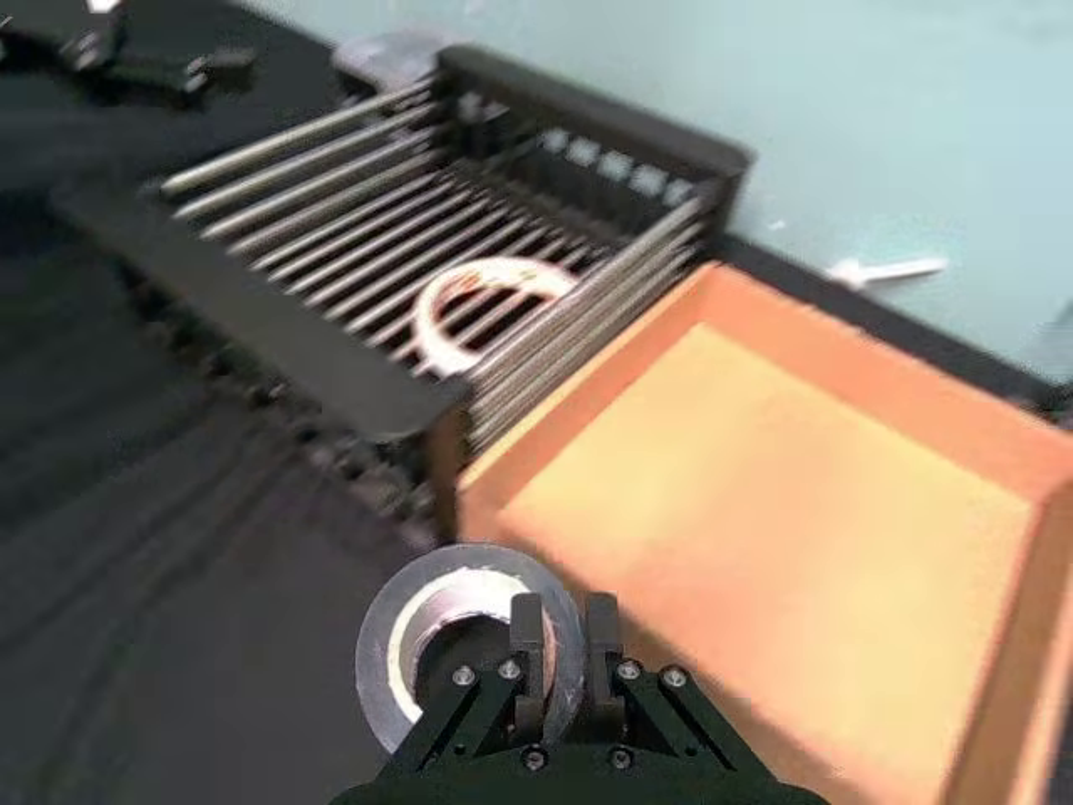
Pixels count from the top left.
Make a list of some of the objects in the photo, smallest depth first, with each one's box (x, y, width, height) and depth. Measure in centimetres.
- orange box: [461, 267, 612, 538]; 28.4 cm
- white tape roll: [414, 257, 163, 119]; 37.0 cm
- black metal dish rack: [55, 47, 696, 491]; 37.1 cm
- white plastic object: [827, 257, 122, 33]; 42.1 cm

